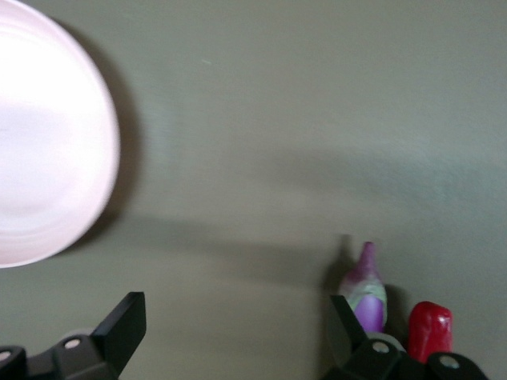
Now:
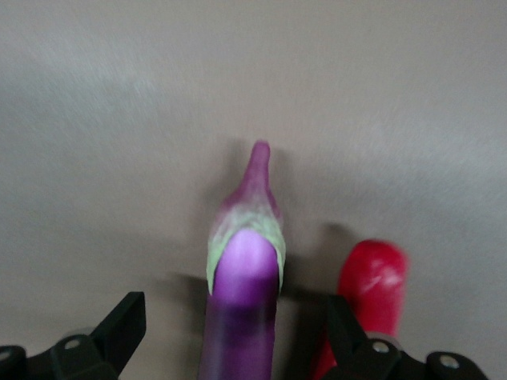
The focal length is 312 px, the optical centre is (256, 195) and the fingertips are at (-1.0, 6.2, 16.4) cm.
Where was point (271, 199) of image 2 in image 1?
[378, 276]
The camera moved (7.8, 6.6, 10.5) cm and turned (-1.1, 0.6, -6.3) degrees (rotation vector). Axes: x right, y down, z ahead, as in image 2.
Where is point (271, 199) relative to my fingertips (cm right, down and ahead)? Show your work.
Match in image 1: (378, 276)
Lens distortion: small
Without the rotation = (378, 276) rotated by (1.1, -0.6, 6.3) degrees = (364, 282)
Parallax in x = 364 - 271 = 93 px
Pixels from centre = 364 - 256 = 108 px
Depth = (focal length * move right - pixels from centre * move ahead) / parallax = (312 * 7.8 - 108 * 10.5) / 93 = (2433.6 - 1134) / 93 = 1299.6 / 93 = 14.0 cm
Right of the camera = (x - centre x) * depth / focal length = (271 - 256) * 14.0 / 312 = 0.7 cm
Down from the camera = (y - centre y) * depth / focal length = (199 - 195) * 14.0 / 312 = 0.2 cm
Offset = (right, down, depth) - fingertips = (0.7, 0.2, 14.0) - (-1.0, 6.2, 16.4) = (1.7, -6.0, -2.4) cm
Between the fingers? no
